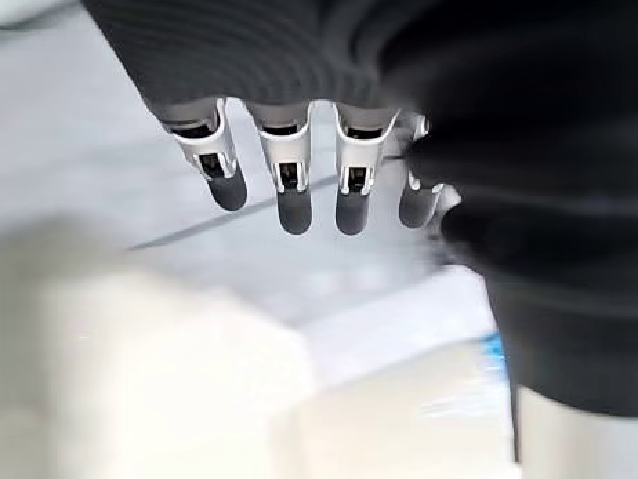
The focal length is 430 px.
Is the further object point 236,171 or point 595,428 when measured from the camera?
point 236,171

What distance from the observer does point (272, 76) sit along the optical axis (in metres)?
0.087

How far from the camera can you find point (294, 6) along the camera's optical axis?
0.065 metres

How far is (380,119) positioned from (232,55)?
2.48 inches

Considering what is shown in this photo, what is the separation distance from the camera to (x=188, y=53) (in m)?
0.079

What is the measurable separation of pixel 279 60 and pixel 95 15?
35mm

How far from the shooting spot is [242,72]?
8.7cm

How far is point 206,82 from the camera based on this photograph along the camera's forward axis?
0.094 metres

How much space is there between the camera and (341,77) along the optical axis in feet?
0.280

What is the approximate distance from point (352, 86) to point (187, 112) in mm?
56

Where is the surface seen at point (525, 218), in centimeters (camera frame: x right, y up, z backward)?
(2.9, 0.3, -6.1)

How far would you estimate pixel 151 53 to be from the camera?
0.268 ft

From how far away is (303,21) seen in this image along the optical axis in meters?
0.068

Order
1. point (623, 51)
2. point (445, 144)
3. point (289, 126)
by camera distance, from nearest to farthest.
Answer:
point (623, 51) < point (445, 144) < point (289, 126)

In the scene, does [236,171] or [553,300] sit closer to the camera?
[553,300]

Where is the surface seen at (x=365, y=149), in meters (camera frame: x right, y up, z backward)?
(0.016, 0.030, -0.149)

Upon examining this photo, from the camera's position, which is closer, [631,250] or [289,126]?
[631,250]

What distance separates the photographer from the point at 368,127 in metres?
0.135

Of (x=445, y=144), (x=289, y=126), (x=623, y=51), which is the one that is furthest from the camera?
(x=289, y=126)

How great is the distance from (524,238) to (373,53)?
3.7 centimetres

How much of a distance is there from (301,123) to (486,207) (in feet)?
0.314

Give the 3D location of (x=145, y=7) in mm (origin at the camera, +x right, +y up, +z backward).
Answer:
(-25, 33, -67)

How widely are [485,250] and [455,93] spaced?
24 millimetres
